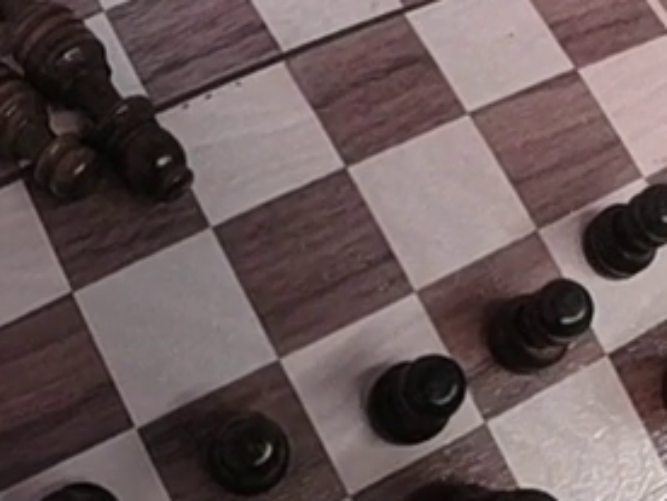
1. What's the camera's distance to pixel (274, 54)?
18.5 centimeters
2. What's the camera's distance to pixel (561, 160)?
18.4 centimeters
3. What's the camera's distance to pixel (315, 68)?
18.4 centimeters
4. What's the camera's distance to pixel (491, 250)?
17.6 centimeters
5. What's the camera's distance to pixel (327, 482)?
15.8 centimeters
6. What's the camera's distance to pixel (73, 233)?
16.8 centimeters
